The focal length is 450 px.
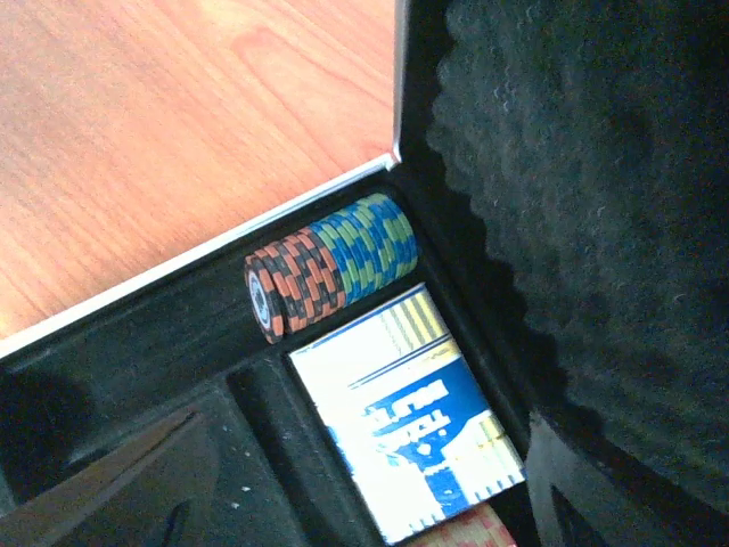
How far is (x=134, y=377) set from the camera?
198 mm

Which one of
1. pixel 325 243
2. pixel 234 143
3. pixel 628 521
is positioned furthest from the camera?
pixel 234 143

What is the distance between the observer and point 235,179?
22.7 centimetres

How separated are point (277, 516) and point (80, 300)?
5.33 inches

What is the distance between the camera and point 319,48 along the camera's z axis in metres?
0.24

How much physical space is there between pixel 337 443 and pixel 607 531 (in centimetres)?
13.5

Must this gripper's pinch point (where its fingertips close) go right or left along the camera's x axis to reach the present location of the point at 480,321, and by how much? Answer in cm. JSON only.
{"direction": "right", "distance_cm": 4.7}

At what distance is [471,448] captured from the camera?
7.06 inches

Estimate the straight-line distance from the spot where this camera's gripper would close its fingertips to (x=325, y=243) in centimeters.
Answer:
10.1

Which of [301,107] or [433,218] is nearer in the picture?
[433,218]

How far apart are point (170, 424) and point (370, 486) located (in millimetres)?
128

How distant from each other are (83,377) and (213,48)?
0.581ft

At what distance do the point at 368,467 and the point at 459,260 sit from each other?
0.306 ft

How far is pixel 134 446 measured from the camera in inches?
2.72

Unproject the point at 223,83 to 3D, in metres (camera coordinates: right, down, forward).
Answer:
(-0.075, -0.100, 0.235)

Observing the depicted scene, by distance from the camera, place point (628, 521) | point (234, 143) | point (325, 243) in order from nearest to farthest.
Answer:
point (628, 521) < point (325, 243) < point (234, 143)

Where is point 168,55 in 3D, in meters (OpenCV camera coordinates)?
(-0.104, -0.115, 0.234)

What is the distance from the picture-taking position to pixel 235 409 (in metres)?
0.20

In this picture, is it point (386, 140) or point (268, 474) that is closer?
point (268, 474)

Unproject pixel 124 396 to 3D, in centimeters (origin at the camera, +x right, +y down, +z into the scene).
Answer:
(-10.6, 5.4, 19.6)

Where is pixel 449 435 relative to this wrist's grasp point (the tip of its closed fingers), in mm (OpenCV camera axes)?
(33, 32, 85)

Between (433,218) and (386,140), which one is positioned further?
(386,140)

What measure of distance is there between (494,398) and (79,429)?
178mm

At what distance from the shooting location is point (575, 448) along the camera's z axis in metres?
0.08

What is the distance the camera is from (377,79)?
245 millimetres

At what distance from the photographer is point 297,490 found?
0.19 metres

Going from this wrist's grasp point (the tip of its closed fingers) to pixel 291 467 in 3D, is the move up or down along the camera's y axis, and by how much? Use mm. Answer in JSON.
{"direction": "down", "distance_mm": 52}
